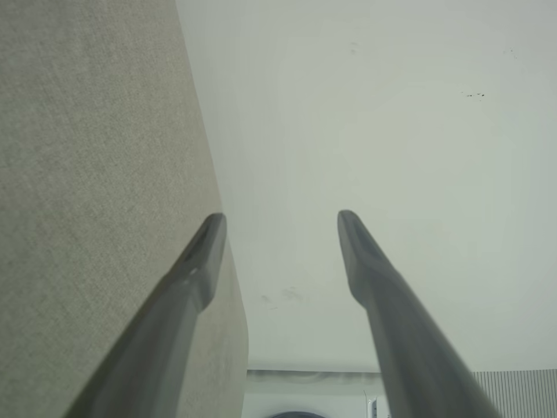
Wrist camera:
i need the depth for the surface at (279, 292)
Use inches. Estimated at 37.0 inches.
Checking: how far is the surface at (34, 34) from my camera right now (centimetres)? The surface at (34, 34) sits about 14.1 centimetres away.
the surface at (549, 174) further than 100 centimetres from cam No.
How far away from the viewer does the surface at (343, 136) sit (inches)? Roughly 24.4 inches.
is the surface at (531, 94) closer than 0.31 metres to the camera No.
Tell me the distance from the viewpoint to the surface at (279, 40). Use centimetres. Maybe 52.0 centimetres.
